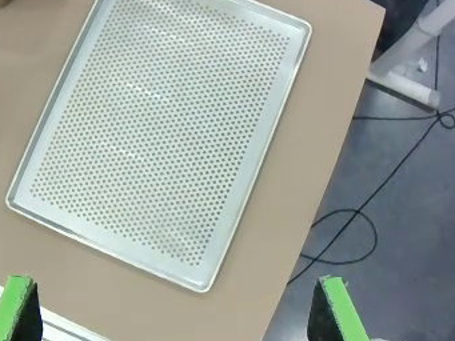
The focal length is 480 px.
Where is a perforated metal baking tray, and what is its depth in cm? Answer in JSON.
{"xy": [142, 161], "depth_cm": 65.6}
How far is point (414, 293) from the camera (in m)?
1.454
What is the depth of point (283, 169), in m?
0.645
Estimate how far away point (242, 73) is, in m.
0.664
